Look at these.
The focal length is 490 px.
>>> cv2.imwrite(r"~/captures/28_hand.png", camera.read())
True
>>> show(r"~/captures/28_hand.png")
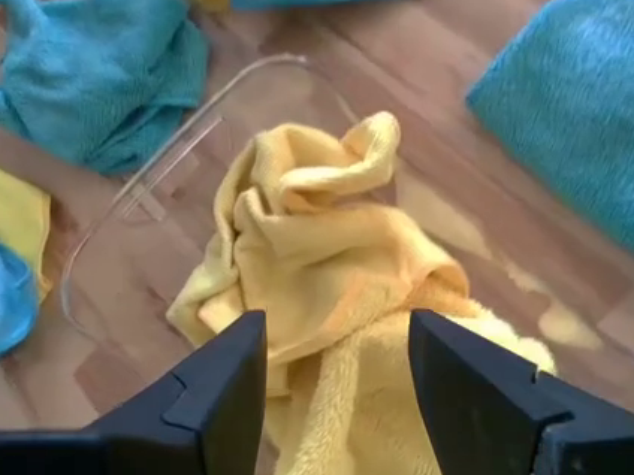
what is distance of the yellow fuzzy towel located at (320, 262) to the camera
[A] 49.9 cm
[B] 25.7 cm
[B]
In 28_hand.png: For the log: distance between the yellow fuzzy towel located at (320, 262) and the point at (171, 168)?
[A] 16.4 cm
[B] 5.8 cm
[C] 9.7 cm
[A]
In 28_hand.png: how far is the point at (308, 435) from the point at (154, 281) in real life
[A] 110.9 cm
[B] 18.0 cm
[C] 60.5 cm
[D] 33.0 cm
[B]
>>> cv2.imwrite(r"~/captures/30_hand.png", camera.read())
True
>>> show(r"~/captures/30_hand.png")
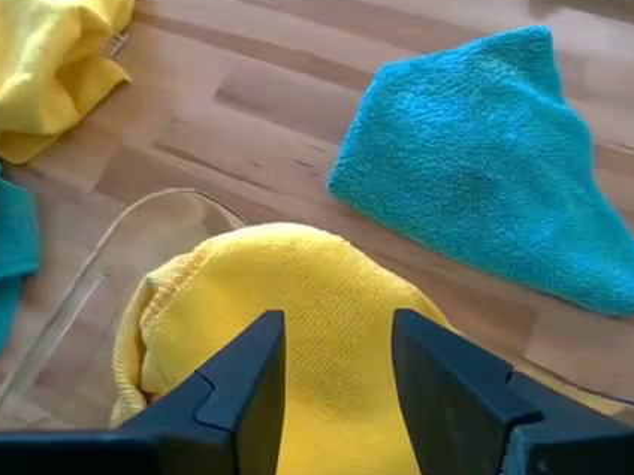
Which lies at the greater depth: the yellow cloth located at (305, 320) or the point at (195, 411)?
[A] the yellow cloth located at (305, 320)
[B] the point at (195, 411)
[A]
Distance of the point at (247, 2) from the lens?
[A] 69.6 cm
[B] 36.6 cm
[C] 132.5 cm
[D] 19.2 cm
[B]
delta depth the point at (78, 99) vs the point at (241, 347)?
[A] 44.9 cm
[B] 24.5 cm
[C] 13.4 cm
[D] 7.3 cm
[B]
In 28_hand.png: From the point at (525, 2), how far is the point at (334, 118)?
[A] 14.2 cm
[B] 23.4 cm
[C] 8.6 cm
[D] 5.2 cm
[A]
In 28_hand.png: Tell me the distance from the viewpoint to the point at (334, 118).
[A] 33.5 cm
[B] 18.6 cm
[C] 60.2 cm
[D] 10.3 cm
[A]
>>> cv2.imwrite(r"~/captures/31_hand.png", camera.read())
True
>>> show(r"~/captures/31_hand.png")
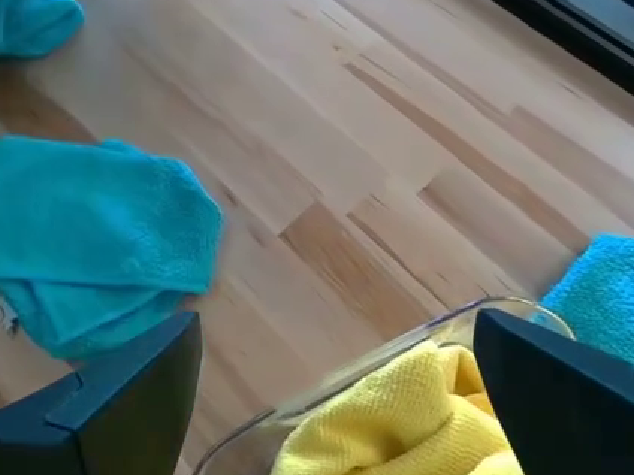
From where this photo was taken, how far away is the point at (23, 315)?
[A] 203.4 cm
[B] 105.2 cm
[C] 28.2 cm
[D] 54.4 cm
[C]
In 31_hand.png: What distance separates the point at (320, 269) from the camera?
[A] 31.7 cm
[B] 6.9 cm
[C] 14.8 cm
[A]
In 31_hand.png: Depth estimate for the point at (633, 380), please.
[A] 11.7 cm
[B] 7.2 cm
[B]
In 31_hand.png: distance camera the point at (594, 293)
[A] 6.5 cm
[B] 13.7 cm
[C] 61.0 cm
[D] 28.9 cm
[D]
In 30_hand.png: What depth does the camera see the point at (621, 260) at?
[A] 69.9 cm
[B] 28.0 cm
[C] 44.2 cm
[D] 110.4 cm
[B]
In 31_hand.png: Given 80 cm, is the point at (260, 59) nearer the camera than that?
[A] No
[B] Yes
[B]
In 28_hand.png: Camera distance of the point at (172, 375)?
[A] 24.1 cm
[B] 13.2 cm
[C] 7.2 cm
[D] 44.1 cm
[C]
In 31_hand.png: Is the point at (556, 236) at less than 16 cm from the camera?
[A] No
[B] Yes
[A]
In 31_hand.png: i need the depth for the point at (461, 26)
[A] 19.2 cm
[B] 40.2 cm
[B]
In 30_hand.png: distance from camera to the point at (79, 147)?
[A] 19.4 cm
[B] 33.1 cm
[B]
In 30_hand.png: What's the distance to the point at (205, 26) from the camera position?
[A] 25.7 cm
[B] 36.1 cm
[B]
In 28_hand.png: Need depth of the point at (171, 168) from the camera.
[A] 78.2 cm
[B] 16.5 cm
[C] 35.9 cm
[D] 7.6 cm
[C]
